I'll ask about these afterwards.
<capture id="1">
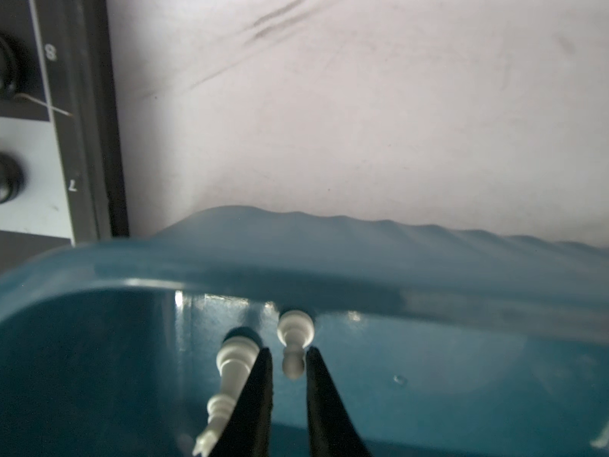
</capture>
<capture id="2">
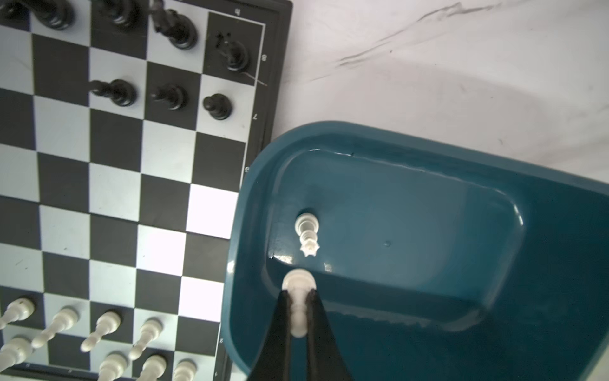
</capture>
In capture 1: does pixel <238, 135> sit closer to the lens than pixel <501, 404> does Yes.
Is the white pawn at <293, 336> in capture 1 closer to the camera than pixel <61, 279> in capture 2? Yes.
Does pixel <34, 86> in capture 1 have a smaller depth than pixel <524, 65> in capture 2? Yes.
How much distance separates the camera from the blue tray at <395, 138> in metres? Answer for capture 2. 0.106
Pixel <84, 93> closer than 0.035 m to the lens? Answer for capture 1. No.
